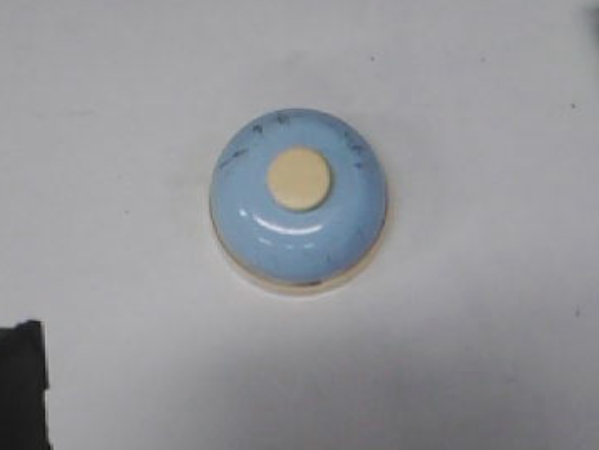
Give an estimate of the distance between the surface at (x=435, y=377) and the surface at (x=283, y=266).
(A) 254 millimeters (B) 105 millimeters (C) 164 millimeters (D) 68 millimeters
D
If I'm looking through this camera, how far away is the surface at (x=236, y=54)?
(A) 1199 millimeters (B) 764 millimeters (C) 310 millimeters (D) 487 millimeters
C
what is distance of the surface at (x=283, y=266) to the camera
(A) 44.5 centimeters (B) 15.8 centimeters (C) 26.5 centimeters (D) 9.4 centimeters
C
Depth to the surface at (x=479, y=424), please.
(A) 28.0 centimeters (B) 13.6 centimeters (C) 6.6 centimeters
A
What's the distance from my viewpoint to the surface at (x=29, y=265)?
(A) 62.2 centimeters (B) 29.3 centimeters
B
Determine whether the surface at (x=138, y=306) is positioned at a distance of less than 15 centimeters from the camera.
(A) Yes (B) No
B
